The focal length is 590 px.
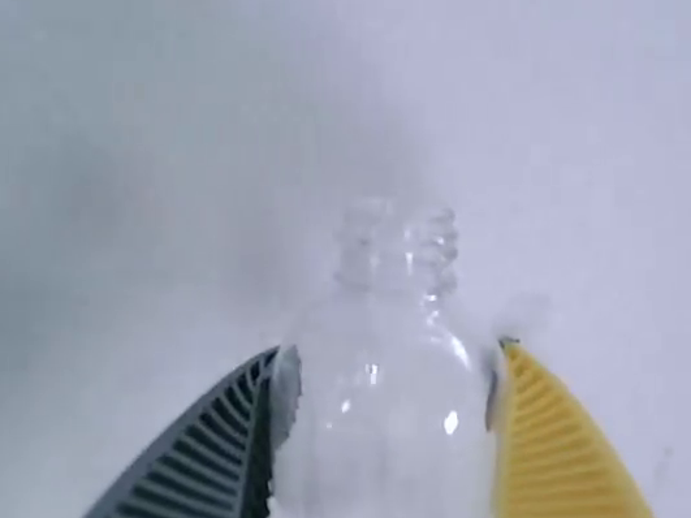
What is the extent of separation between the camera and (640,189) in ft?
0.663

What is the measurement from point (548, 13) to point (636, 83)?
4.0 cm

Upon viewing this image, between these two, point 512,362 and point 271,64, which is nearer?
point 512,362

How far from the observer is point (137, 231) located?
0.168 meters

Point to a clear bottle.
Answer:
(388, 466)

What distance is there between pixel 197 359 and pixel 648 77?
18.1 centimetres

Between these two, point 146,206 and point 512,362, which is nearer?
point 512,362

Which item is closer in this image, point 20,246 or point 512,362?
point 512,362

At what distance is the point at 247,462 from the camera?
3.71 inches

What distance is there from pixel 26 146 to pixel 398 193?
10.6 centimetres

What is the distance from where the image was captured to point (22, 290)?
160 mm

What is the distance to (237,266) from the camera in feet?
0.567

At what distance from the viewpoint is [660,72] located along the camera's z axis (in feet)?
0.685

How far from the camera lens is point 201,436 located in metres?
0.099

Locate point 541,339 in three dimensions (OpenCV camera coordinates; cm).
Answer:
(6.4, 2.6, 18.9)

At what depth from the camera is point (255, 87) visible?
180mm

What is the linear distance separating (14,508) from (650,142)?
22.6 cm

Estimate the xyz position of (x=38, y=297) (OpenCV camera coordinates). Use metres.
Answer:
(-0.082, 0.010, 0.161)
